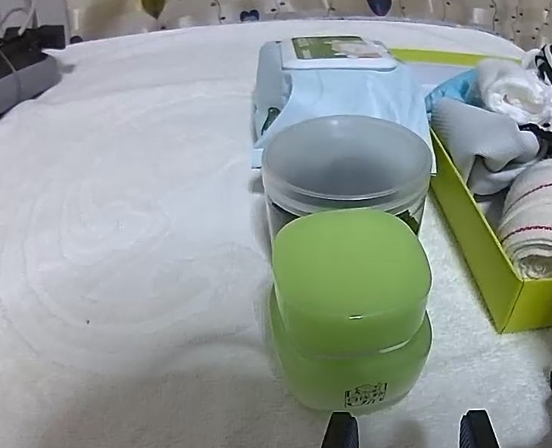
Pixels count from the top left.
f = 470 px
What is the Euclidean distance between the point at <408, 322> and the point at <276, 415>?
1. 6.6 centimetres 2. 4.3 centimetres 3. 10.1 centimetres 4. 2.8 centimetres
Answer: 1
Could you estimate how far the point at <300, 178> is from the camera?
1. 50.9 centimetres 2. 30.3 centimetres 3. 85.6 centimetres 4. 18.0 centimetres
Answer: 4
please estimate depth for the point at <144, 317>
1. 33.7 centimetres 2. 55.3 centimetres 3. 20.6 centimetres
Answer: 3
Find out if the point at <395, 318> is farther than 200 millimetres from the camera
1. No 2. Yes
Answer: 1
